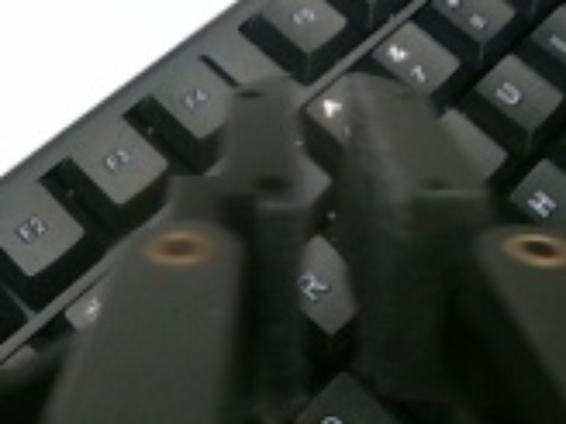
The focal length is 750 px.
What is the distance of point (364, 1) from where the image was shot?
15.2 centimetres

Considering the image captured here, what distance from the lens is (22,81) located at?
16.2 cm

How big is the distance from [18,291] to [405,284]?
2.80 inches

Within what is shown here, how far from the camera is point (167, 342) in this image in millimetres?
64

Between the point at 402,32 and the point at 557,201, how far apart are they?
45 mm

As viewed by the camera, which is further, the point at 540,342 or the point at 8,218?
the point at 8,218

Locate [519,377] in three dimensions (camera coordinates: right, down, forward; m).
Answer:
(0.020, 0.014, 0.065)

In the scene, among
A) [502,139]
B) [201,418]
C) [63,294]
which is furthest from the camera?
[502,139]

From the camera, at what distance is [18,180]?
13.1 centimetres

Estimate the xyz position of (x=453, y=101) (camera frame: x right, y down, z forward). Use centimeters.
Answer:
(3.4, -2.2, 14.9)

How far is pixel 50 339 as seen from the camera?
0.122 meters

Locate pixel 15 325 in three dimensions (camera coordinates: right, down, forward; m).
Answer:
(-0.044, 0.019, 0.121)

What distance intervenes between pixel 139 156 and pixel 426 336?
6.8 cm

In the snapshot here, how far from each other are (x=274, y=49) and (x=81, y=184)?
0.047 m

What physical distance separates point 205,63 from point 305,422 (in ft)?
0.228

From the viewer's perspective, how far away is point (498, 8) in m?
0.155

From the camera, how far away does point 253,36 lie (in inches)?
5.93

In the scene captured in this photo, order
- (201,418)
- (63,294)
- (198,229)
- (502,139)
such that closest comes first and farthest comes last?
(201,418) → (198,229) → (63,294) → (502,139)

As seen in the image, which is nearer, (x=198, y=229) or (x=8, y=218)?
(x=198, y=229)

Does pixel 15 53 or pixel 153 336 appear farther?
pixel 15 53

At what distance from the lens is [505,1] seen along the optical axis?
6.27 inches

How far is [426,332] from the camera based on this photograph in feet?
0.273

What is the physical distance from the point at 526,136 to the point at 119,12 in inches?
3.74
